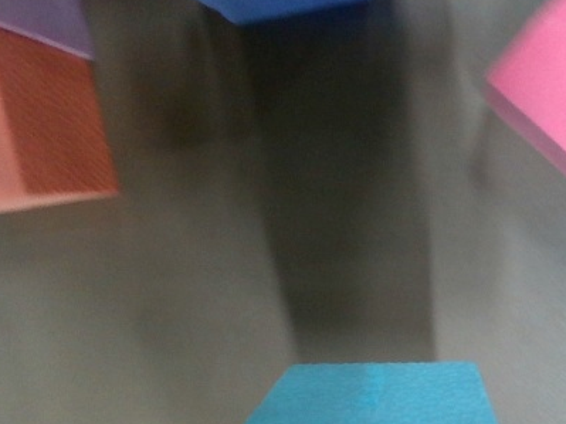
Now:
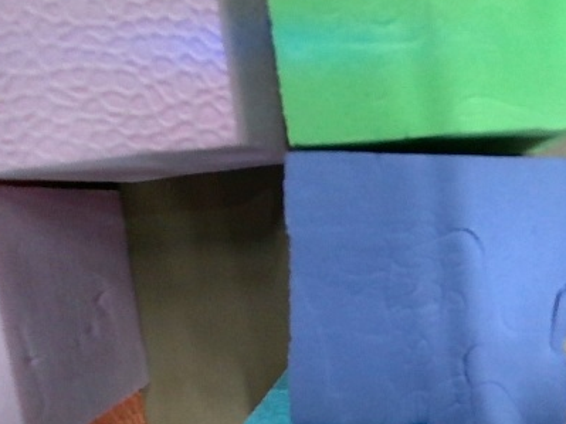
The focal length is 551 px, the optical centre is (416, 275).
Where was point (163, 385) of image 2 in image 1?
[105, 59]
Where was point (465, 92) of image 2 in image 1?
out of view
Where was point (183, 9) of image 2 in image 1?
out of view
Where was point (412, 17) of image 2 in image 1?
out of view
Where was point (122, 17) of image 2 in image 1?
out of view
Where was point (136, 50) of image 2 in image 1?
out of view
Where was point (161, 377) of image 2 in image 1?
[103, 53]
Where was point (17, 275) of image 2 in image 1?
out of view
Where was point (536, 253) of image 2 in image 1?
out of view
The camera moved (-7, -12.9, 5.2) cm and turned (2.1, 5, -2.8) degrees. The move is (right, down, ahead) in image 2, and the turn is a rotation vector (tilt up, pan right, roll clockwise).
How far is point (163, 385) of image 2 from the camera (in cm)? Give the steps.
Match in image 1: (105, 59)
Lens distortion: small
Without the rotation = (105, 59) rotated by (-2.1, -5, 2.8) degrees = (55, 54)
Parallax in y = 54 - 385 = -331 px
Pixels from centre = 54 - 275 = -221 px
Depth = (focal length * move down - pixels from centre * move ahead) / parallax = (551 * (-12.9) - (-221) * 5.2) / (-331) = (-7107.9 - (-1149.2)) / (-331) = -5958.7 / (-331) = 18.0 cm
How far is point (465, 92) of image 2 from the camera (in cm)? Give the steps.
Match in image 1: out of view, so can't triangulate
Depth by eye ≈ 10.4 cm
